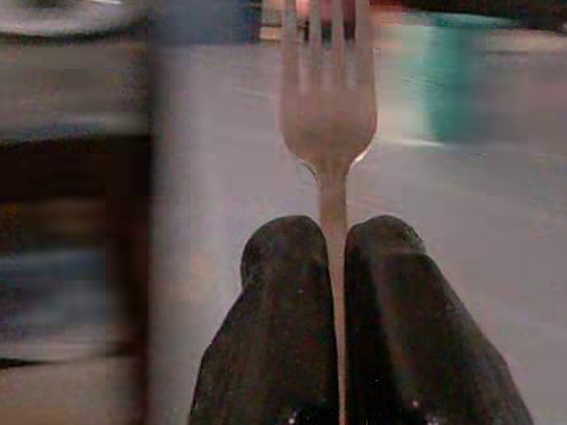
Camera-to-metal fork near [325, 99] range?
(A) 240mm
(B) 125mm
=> B
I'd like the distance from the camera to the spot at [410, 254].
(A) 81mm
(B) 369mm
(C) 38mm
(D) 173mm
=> A
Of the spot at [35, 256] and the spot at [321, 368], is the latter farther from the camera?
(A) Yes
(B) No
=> B
